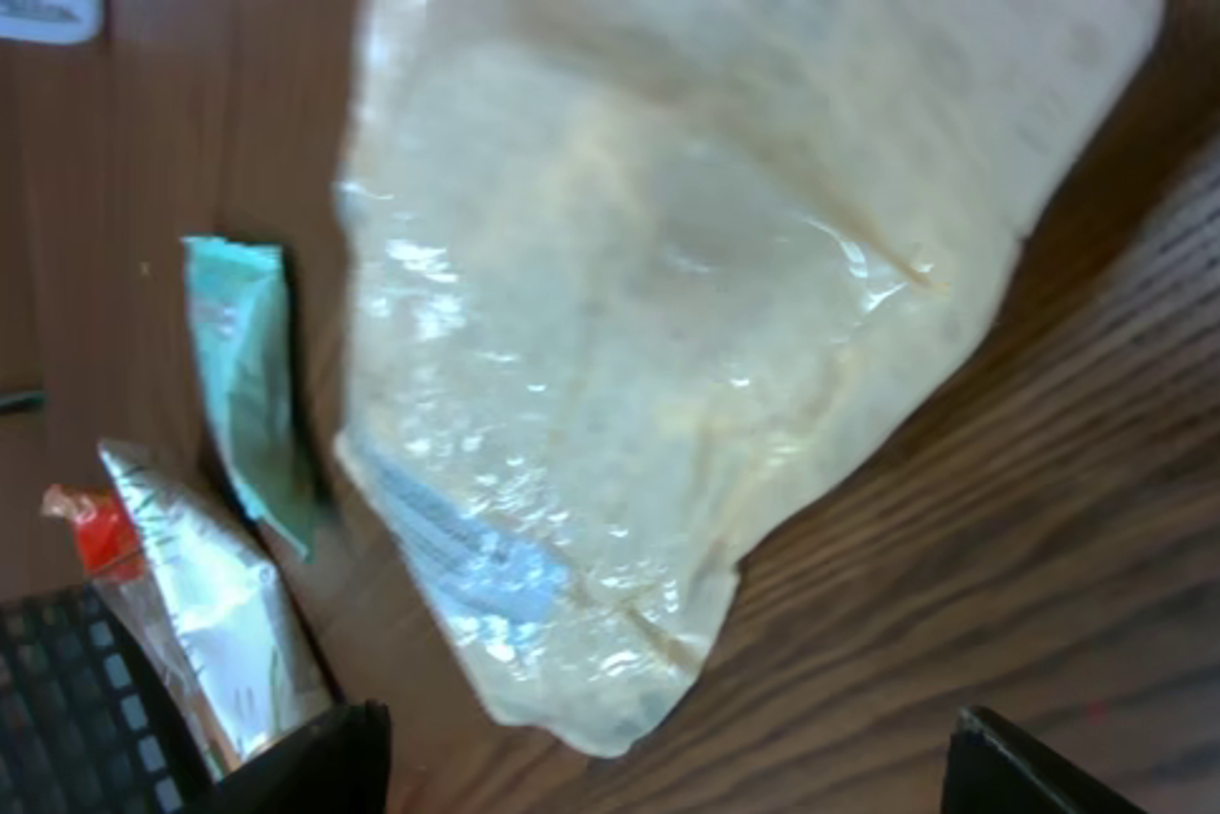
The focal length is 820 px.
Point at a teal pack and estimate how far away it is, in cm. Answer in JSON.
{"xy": [240, 316], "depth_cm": 30.4}
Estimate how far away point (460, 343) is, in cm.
18.1
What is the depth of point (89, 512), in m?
0.462
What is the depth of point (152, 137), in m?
0.385
